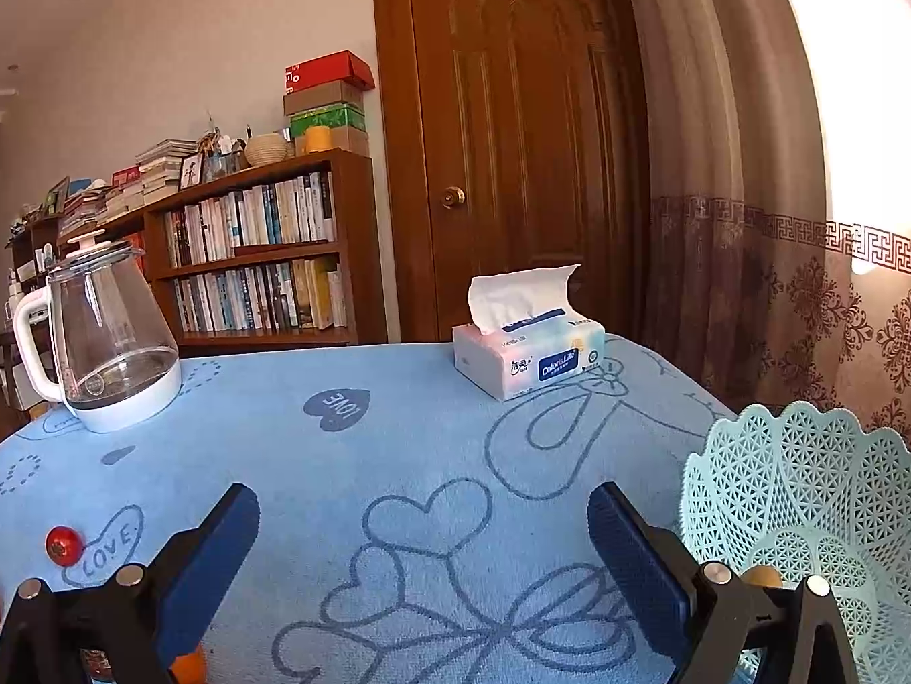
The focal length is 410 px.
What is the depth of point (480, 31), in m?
0.949
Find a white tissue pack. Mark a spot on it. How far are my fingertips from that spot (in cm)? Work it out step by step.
Where the fingertips would meet: pixel (423, 486), depth ~ 12.9 cm
White tissue pack: pixel (528, 359), depth ~ 35.2 cm
Ahead = object depth - fingertip depth = 35.2 - 12.9 = 22.3 cm
Right of the fingertips ~ 9.3 cm
Down from the fingertips ~ -4.8 cm
Total distance = sqrt(ahead**2 + right**2 + down**2) = sqrt(22.3**2 + 9.3**2 + (-4.8)**2) = 24.6 cm
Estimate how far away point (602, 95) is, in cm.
94.5
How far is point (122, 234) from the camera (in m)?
1.363
